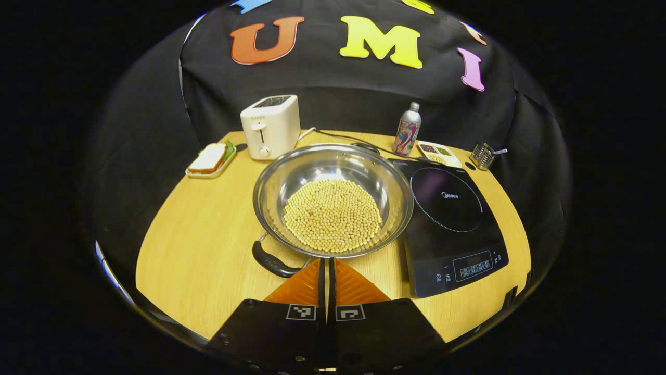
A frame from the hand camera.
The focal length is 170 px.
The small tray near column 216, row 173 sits 0.35 m from the camera.
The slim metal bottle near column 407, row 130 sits 0.40 m from the camera.
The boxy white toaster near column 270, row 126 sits 0.34 m from the camera.
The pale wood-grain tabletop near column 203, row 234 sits 0.24 m from the camera.
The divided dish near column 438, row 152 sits 0.47 m from the camera.
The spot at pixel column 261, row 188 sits 0.25 m from the camera.
